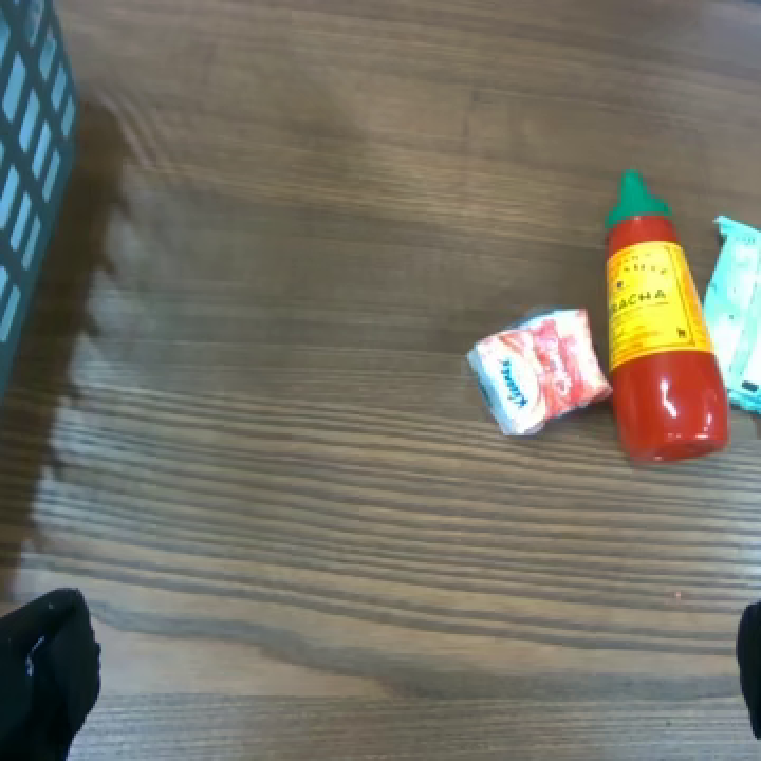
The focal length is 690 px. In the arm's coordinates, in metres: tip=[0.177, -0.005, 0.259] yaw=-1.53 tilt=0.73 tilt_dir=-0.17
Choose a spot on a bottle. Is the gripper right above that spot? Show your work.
Bottle: at (664, 366)
Spot straight below the gripper: (328, 576)
Gap right in the image ≈ 0.170 m
Gap up in the image ≈ 0.109 m
Image right, in the arm's axes = (cos(yaw), sin(yaw)) = (cos(-1.53), sin(-1.53)) = (0.041, -0.999)
Image up, in the arm's axes = (-sin(yaw), cos(yaw)) = (0.999, 0.041)
Move = gap right × image right + gap up × image up = 0.170 × (0.041, -0.999) + 0.109 × (0.999, 0.041) = (0.116, -0.165) m
Target = tip + move = (0.177, -0.005) + (0.116, -0.165) = (0.293, -0.170) m
Length of the move = √(0.116² + (-0.165)²) = 0.202 m
Lined up (within 0.02 m)? 0.202 ≥ 0.02, so no
